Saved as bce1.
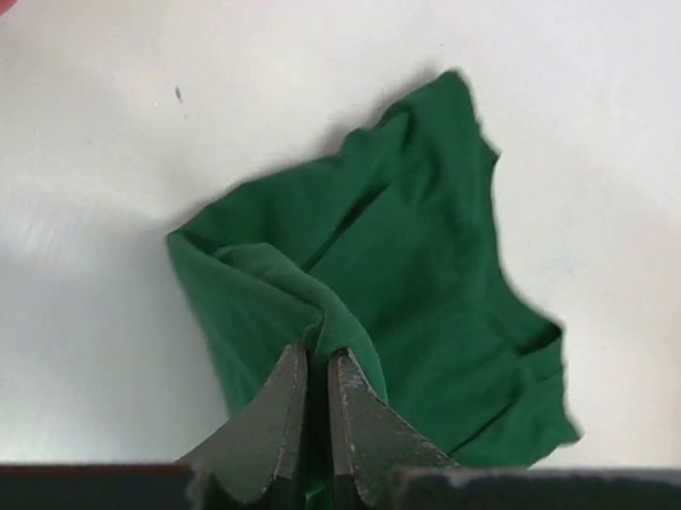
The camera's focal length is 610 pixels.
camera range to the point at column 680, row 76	21.3 inches.
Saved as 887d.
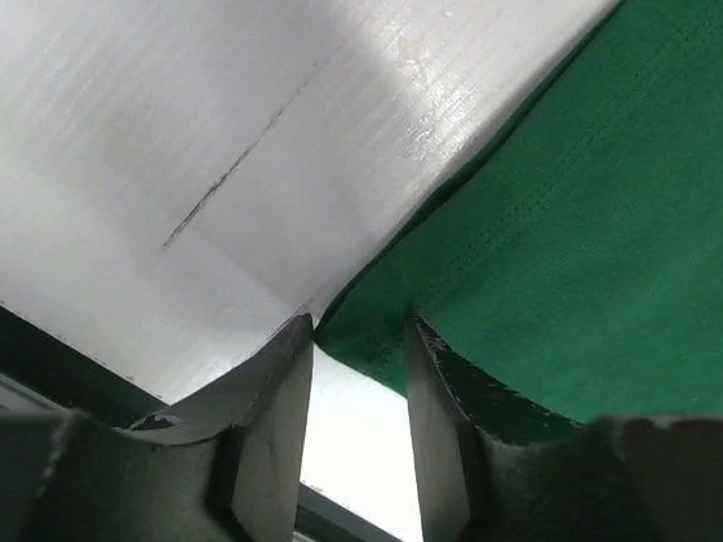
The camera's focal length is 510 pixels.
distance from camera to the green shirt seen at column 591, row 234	5.7 inches.
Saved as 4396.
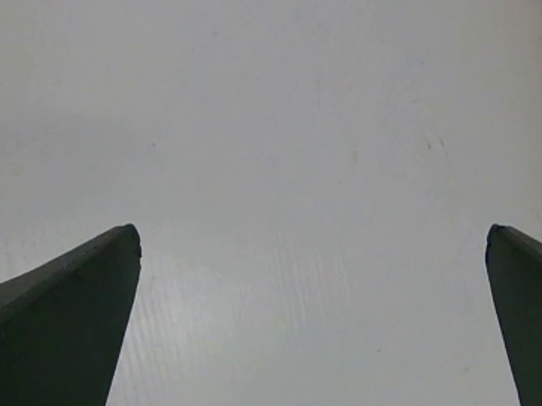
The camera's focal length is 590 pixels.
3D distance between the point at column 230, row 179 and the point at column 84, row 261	8.3 inches.
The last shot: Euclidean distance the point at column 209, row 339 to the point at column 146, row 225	2.6 inches.
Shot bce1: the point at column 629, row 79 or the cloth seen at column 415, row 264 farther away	The point at column 629, row 79.
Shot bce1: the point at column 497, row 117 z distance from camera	16.5 inches.
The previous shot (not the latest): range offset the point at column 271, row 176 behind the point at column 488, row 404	1.9 inches.
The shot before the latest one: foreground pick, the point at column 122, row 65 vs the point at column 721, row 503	The point at column 721, row 503.
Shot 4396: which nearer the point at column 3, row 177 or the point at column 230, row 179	The point at column 3, row 177.
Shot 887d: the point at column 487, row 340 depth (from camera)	6.2 inches.
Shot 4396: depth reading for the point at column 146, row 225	11.7 inches.
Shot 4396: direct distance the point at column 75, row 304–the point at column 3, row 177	6.9 inches.
